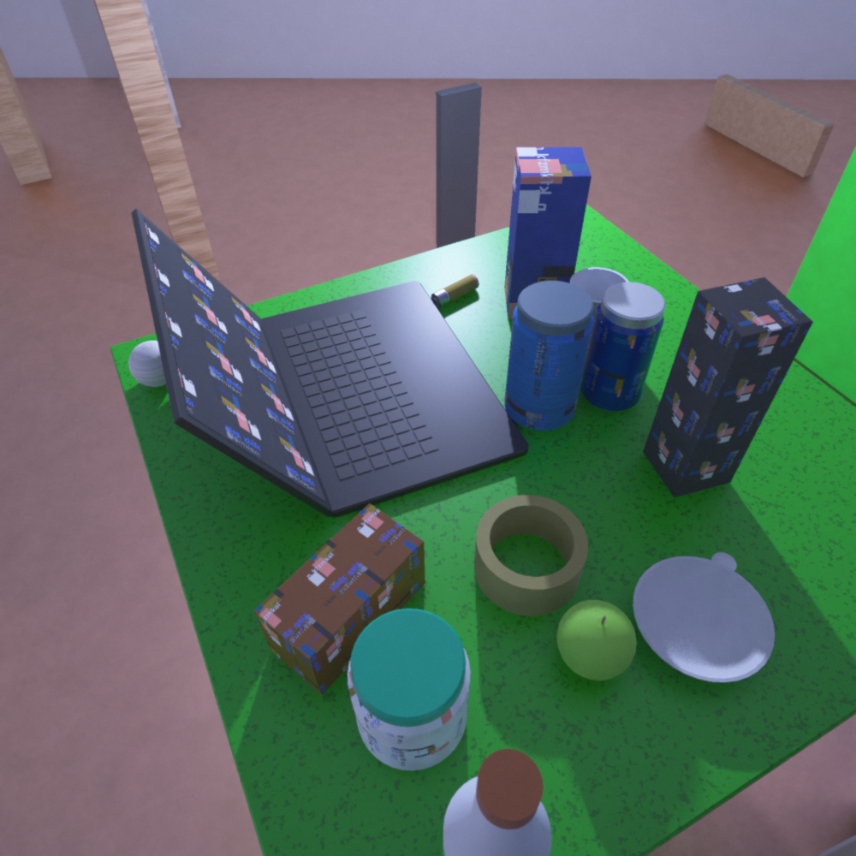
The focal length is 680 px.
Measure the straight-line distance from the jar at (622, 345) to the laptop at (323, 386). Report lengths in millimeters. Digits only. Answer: 342
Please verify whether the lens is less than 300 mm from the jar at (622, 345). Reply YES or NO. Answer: NO
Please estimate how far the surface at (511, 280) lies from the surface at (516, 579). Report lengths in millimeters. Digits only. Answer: 418
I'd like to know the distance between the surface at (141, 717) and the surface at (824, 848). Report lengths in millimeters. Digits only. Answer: 1244
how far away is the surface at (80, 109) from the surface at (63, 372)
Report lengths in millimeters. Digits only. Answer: 1927
